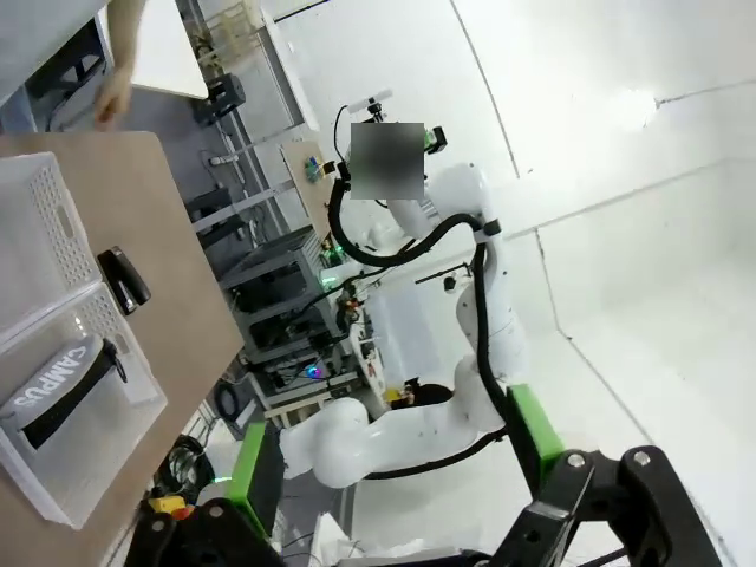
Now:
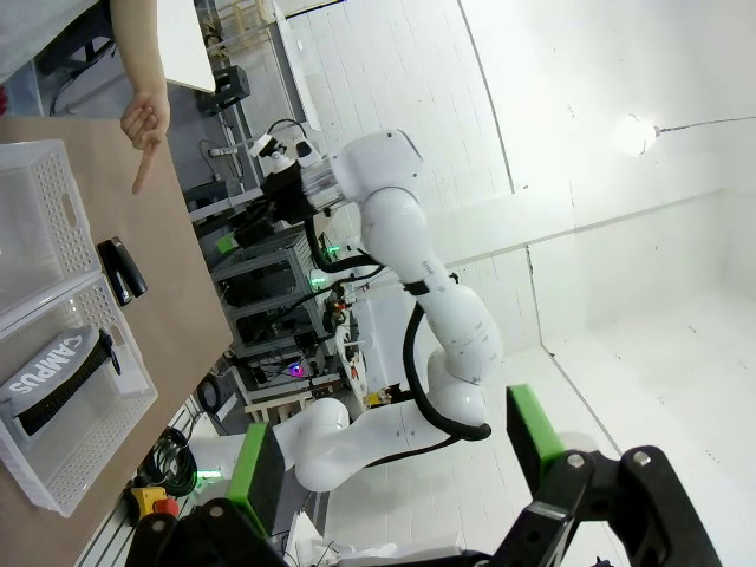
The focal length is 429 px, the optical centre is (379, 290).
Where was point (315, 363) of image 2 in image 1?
[332, 363]
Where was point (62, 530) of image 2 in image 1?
[75, 544]
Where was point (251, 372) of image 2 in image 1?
[268, 377]
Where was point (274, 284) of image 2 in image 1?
[285, 287]
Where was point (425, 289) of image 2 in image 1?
moved
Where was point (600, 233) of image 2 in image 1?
[608, 212]
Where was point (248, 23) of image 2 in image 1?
[238, 30]
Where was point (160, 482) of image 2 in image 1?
[177, 491]
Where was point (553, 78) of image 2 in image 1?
[548, 60]
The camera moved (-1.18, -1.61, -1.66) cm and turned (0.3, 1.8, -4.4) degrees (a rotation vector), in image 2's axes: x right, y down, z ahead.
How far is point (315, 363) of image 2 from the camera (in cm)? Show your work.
In image 1: (332, 363)
Lens distortion: small
Without the rotation = (332, 363) rotated by (-0.3, -1.8, 4.4) degrees = (313, 361)
Shift in x = 313 - 315 = -2 px, too small to triangulate
Depth by eye ~ 291.6 cm
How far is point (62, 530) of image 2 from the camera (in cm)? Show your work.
In image 1: (75, 544)
Lens distortion: too large to triangulate
Depth by eye ~ 37.8 cm
